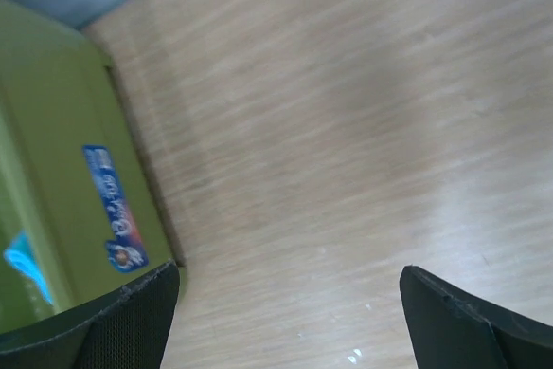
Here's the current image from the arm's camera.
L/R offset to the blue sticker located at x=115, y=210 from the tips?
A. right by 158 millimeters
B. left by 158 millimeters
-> B. left by 158 millimeters
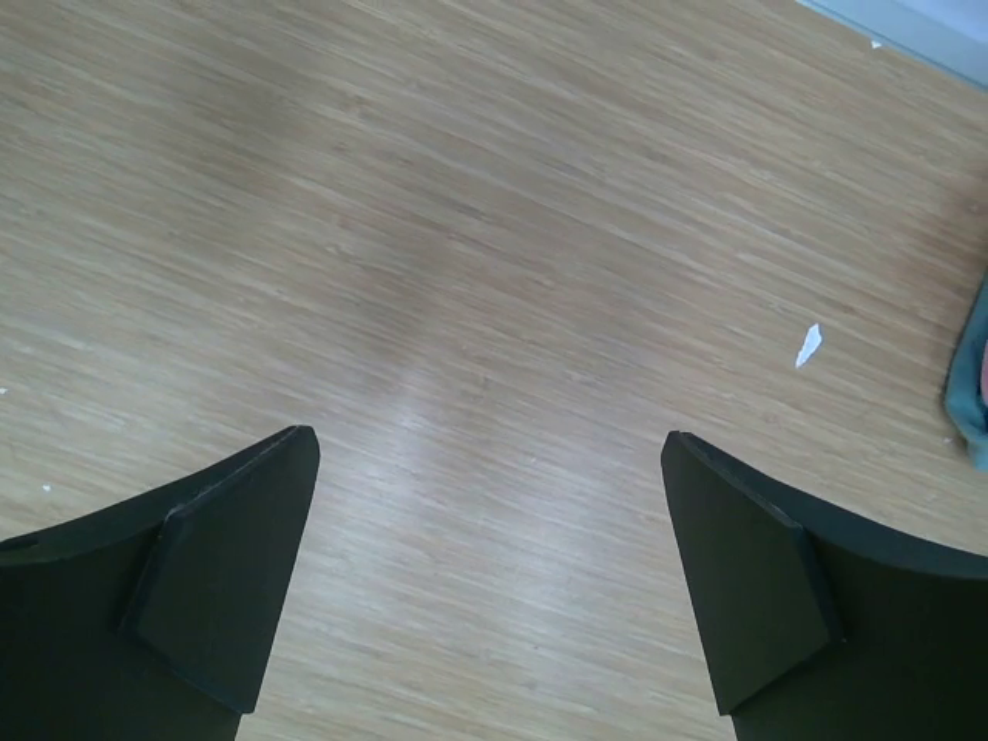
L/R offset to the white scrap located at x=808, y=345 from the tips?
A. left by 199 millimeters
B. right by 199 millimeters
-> B. right by 199 millimeters
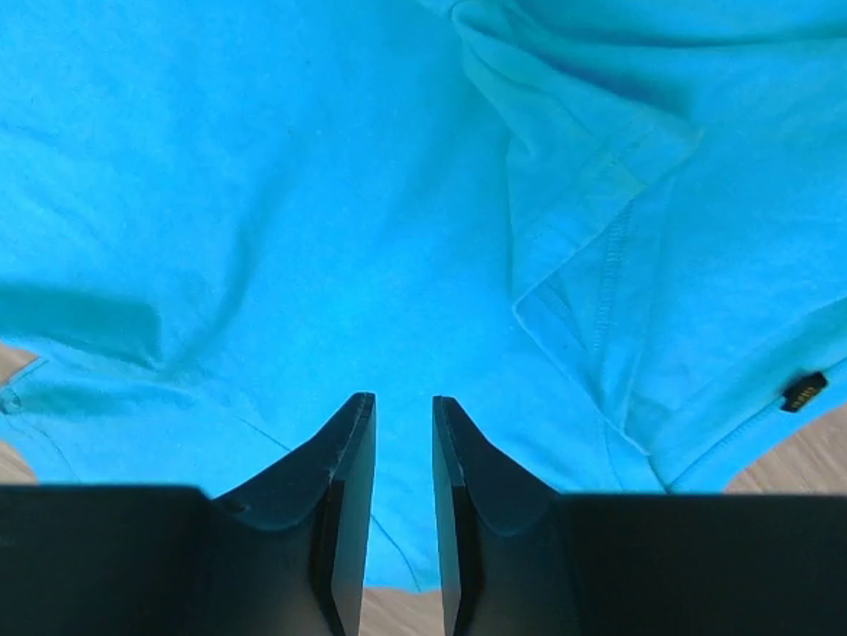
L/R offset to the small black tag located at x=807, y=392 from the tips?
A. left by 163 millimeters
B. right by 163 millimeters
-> B. right by 163 millimeters
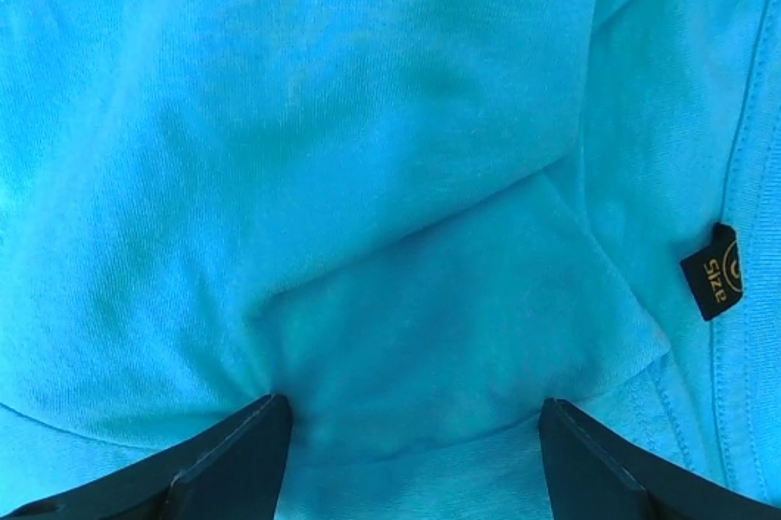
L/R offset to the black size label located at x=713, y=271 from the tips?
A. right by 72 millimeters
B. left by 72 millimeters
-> A. right by 72 millimeters
